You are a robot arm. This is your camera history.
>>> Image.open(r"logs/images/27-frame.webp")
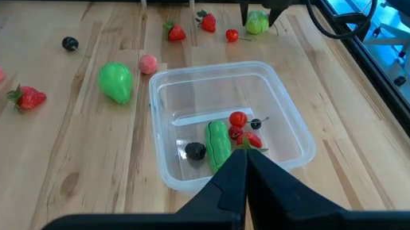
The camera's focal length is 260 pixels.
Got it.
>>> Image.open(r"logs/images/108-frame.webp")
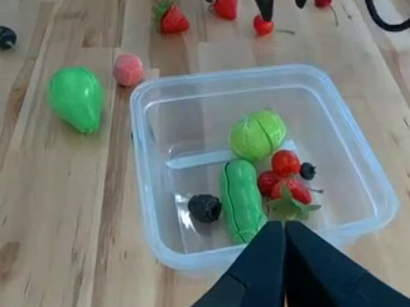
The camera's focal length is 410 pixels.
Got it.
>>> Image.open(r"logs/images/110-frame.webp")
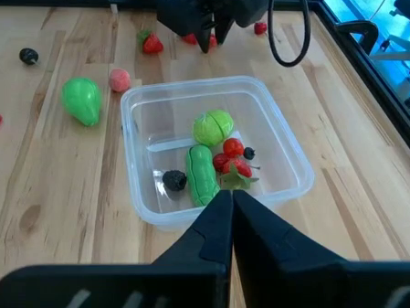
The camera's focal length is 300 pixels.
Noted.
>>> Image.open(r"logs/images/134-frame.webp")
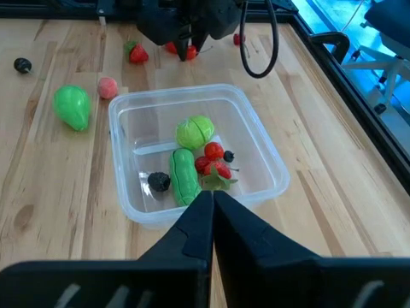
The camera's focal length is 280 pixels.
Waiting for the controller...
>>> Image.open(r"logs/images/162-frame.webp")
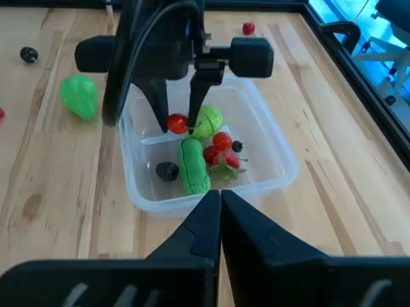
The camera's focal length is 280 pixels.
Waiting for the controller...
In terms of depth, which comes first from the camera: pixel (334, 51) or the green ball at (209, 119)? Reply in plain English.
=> The green ball at (209, 119).
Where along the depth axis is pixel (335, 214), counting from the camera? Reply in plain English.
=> The depth is 33.4 cm.
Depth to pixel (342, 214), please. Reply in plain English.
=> That's 33.5 cm.
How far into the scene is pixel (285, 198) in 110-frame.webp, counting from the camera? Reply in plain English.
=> 28.2 cm.
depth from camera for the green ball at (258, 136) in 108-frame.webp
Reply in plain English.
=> Approximately 35.4 cm.
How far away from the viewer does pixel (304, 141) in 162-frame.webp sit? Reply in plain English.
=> About 39.9 cm.
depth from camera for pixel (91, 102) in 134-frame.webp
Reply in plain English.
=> The depth is 41.3 cm.
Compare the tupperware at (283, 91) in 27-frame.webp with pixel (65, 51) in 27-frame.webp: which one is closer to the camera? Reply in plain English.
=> The tupperware at (283, 91) in 27-frame.webp.
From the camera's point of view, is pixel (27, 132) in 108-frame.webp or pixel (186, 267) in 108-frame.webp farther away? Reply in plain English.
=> Pixel (27, 132) in 108-frame.webp is the farther one.
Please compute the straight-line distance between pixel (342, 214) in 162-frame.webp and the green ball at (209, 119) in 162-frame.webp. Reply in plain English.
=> They're about 19.6 cm apart.
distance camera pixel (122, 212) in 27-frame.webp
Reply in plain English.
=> I'd say 29.5 cm.
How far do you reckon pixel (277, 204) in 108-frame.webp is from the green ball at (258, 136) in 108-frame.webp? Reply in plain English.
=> Looks like 6.1 cm.
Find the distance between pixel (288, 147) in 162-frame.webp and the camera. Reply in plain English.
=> Close to 30.2 cm.
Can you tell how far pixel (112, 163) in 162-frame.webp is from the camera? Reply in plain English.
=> The camera is 34.1 cm from pixel (112, 163) in 162-frame.webp.
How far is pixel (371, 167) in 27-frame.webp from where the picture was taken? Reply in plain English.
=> Roughly 33.9 cm from the viewpoint.
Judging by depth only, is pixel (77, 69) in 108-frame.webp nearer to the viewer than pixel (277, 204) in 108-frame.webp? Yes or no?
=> no
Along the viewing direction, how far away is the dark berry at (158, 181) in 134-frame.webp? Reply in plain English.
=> It's about 32.0 cm away.
